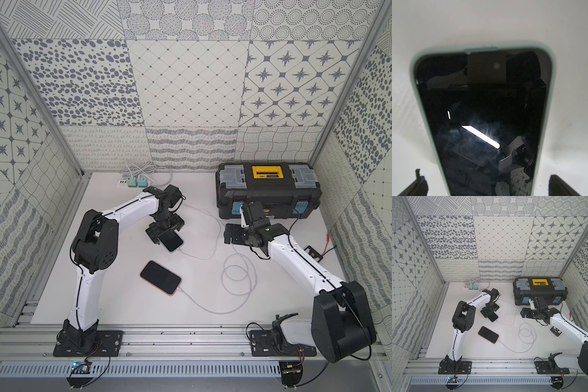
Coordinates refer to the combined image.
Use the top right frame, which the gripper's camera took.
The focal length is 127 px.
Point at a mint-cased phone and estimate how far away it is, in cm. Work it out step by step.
Position in the image: (481, 127)
Edges: (429, 135), (544, 129)
Size in the image = √((544 - 429)² + (135 - 129)²) = 115 px
Physical size ≈ 8.0 cm
Distance from the camera = focal length × physical size / size in the image = 127 × 8.0 / 115 = 8.8 cm
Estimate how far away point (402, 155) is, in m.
0.095
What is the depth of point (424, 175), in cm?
10.5
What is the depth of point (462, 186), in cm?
11.3
